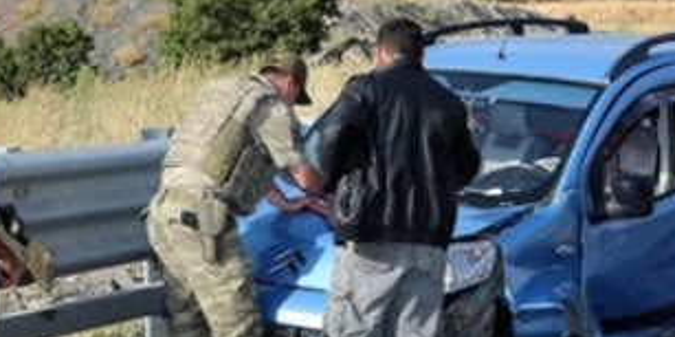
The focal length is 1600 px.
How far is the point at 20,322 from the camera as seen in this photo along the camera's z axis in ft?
22.4

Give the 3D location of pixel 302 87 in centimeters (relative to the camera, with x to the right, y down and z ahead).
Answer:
(-15, -35, 696)

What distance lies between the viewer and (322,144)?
20.9 feet

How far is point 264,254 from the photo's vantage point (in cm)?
725

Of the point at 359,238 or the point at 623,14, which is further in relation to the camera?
the point at 623,14

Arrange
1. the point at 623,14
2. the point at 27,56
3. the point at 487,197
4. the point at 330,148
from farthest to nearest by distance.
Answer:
1. the point at 623,14
2. the point at 27,56
3. the point at 487,197
4. the point at 330,148

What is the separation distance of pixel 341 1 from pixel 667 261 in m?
40.6

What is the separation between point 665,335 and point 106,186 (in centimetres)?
286

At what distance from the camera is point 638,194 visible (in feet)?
24.3

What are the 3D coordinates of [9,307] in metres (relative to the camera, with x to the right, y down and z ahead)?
(-1.70, 0.72, 8.55)

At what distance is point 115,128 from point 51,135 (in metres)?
0.53

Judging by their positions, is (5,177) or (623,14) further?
(623,14)

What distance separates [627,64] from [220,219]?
244 centimetres

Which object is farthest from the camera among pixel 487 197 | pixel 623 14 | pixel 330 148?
pixel 623 14

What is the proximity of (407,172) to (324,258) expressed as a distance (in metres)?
0.82

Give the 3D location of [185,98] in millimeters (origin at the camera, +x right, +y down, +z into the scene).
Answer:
(-1430, -666, 15400)

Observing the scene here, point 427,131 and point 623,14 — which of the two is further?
point 623,14

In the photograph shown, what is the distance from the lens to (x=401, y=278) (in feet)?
21.0

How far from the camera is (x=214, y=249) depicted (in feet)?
22.0

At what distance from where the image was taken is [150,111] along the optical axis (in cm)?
1451

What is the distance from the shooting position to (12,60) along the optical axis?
3378 centimetres

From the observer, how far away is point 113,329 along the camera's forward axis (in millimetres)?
8925

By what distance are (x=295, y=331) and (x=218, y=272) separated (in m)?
0.43
